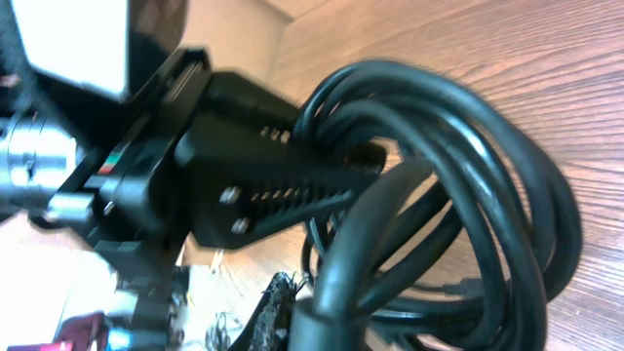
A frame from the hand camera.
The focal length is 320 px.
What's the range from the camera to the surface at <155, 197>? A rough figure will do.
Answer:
~4 in
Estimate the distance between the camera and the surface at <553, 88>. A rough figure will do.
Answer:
~13 in
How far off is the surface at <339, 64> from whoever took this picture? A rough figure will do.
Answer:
~26 in
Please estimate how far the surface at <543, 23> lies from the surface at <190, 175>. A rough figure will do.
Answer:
~17 in
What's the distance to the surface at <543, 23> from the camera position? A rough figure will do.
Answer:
~14 in
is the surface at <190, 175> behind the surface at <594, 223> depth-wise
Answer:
No
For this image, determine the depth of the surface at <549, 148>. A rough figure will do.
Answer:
~12 in
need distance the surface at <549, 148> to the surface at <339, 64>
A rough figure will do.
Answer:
~17 in
